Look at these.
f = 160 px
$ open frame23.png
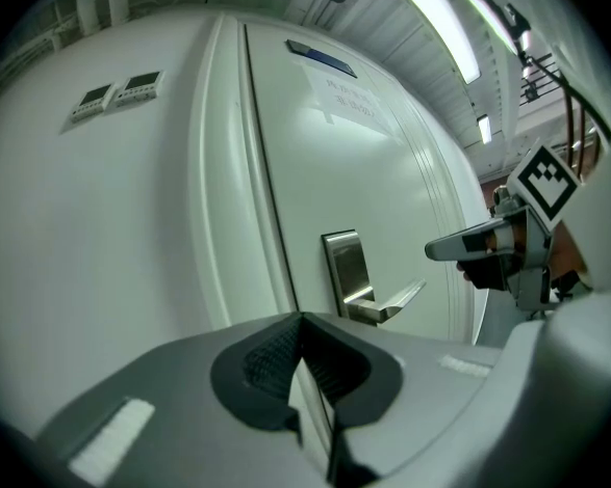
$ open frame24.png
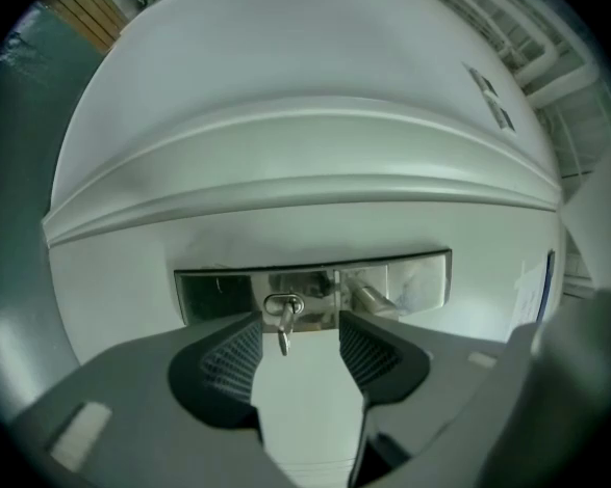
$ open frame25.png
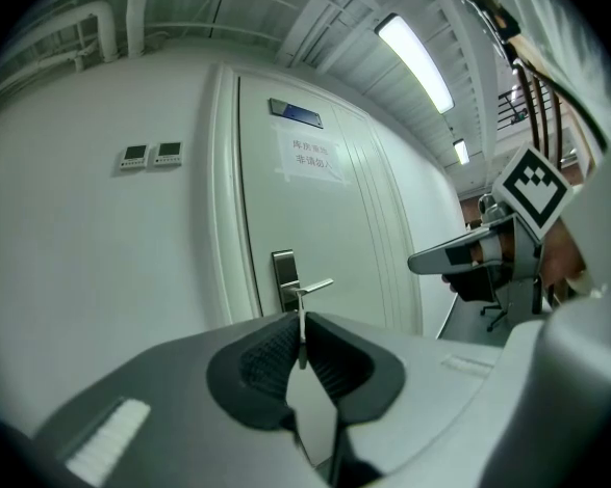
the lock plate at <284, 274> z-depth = 45cm
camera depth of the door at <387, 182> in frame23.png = 33cm
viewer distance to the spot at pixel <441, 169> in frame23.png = 61cm
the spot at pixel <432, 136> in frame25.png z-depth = 172cm
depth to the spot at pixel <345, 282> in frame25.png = 58cm
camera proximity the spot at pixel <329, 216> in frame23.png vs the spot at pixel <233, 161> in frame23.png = the spot at pixel <233, 161> in frame23.png
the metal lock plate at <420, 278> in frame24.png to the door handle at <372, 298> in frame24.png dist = 6cm
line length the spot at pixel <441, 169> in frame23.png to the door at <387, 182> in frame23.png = 62cm
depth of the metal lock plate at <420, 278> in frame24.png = 14cm
